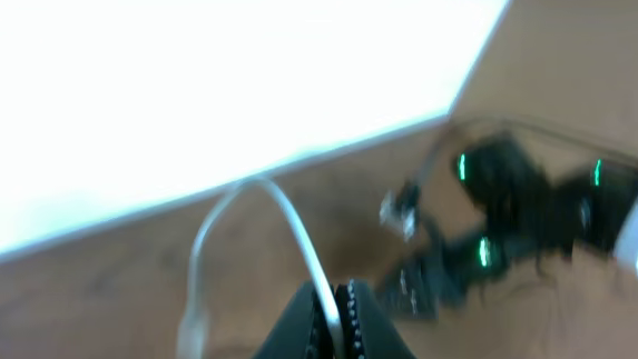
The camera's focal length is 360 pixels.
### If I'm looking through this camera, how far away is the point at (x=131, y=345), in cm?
Depth: 45.9 cm.

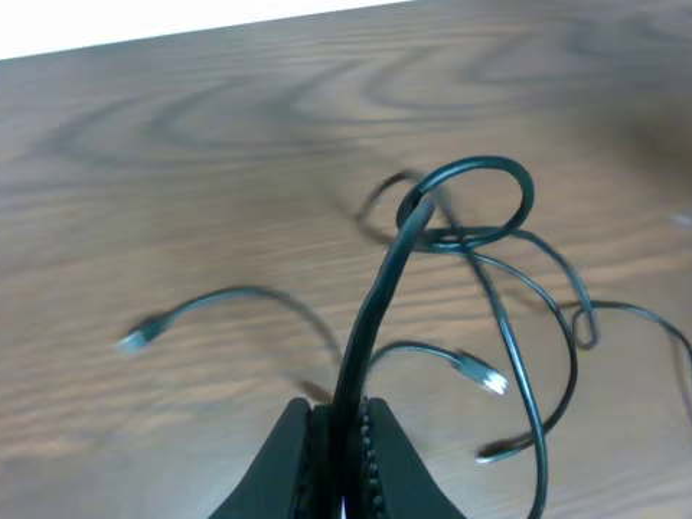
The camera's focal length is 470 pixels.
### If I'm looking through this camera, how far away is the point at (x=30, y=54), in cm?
Depth: 42.1 cm.

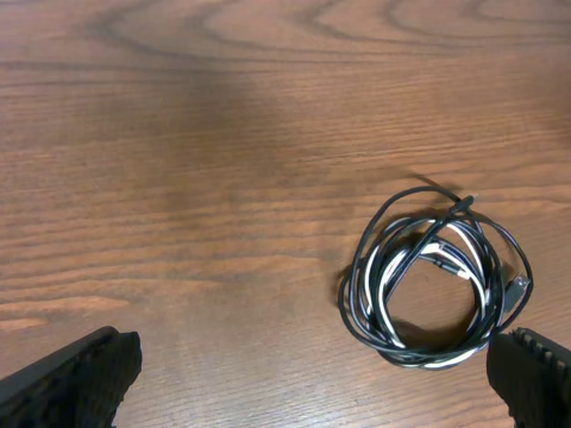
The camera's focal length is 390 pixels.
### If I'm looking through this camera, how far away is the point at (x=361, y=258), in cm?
Depth: 34.7 cm.

